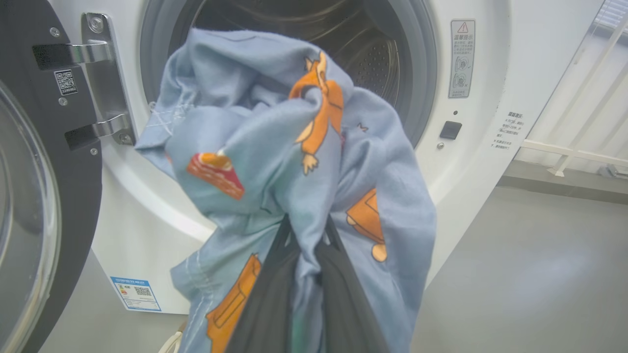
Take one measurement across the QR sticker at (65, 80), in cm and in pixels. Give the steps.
True size ≈ 2.0 cm
Opposite edges: (62, 70), (70, 94)
Apparent size = √((70 − 62)² + (94 − 70)²) = 25 px
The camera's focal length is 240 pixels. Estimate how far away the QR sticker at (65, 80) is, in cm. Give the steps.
Distance = focal length × true size ÷ apparent size = 240 × 2.0 ÷ 25 = 19.2 cm
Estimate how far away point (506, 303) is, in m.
0.617
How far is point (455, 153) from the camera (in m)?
0.307
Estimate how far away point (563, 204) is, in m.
1.179
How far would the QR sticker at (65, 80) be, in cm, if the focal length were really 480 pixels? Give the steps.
Distance = focal length × true size ÷ apparent size = 480 × 2.0 ÷ 25 = 38.4 cm
